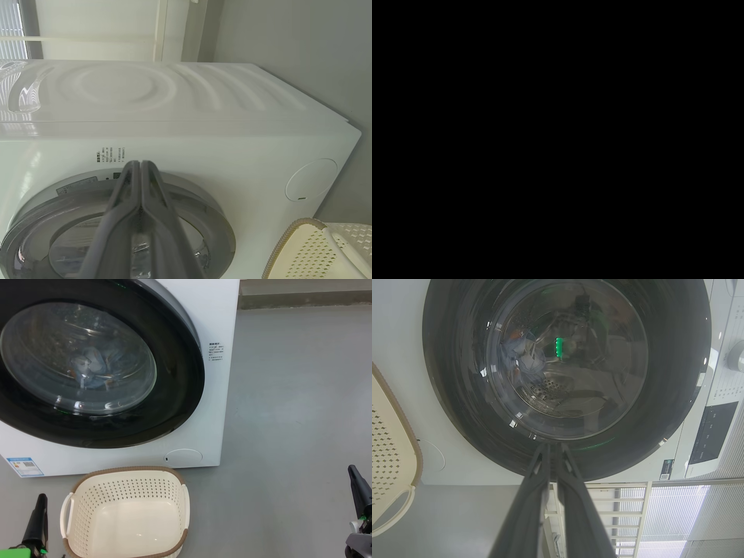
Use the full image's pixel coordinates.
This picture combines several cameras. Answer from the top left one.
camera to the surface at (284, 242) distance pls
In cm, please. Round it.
Around 52 cm.

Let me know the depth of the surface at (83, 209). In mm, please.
Approximately 399 mm.

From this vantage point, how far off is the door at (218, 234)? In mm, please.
Maybe 486 mm.

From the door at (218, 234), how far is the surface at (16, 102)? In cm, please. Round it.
Roughly 47 cm.

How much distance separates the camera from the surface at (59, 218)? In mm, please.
391 mm, roughly.

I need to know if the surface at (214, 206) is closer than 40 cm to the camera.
no

